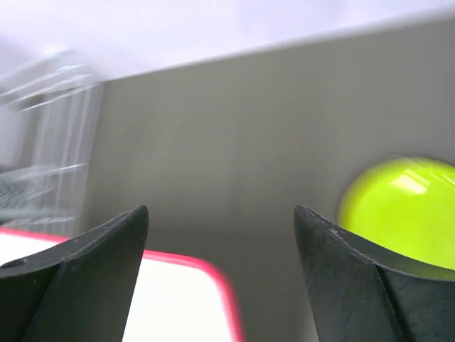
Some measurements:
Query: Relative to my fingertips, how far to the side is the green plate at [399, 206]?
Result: The left/right gap between the gripper fingers and the green plate at [399, 206] measures 0.20 m to the right.
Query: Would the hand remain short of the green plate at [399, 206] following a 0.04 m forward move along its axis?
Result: Yes
